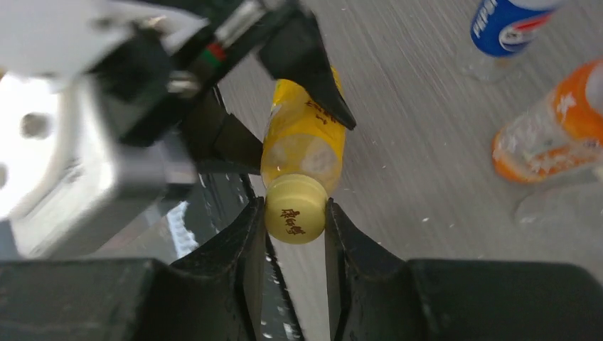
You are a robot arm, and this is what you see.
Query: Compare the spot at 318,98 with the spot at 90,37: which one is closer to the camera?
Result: The spot at 90,37 is in front.
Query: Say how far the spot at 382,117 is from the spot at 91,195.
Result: Roughly 37.5cm in a straight line.
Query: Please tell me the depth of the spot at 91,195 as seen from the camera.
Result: About 6.4cm from the camera.
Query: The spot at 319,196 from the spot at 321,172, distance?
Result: Close to 2.3cm.
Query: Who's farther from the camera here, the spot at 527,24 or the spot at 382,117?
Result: It's the spot at 382,117.
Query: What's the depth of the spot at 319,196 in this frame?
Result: About 14.0cm.
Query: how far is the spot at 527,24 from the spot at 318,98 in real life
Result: Looks like 23.1cm.
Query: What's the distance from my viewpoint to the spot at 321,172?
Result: That's 16.1cm.
